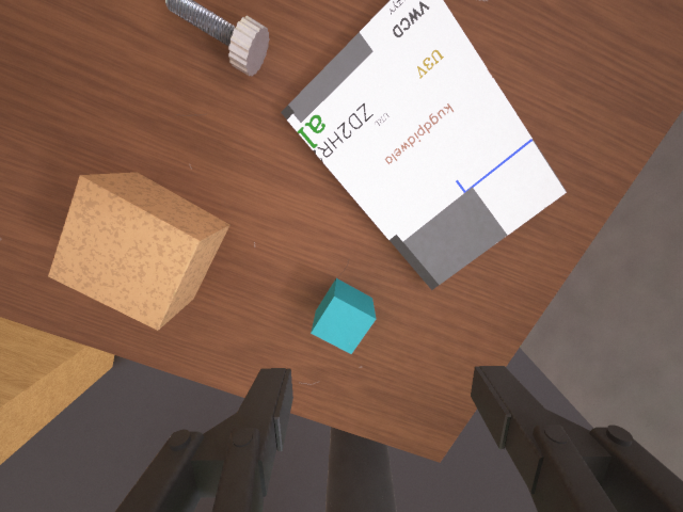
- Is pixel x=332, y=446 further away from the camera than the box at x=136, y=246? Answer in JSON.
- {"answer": true}
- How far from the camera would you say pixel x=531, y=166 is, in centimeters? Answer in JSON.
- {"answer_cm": 20.6}
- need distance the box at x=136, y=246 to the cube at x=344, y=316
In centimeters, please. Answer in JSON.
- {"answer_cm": 14.3}
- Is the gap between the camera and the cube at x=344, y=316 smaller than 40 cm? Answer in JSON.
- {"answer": true}
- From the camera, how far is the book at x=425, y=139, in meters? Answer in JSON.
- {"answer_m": 0.202}
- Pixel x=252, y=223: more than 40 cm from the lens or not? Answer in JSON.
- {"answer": false}
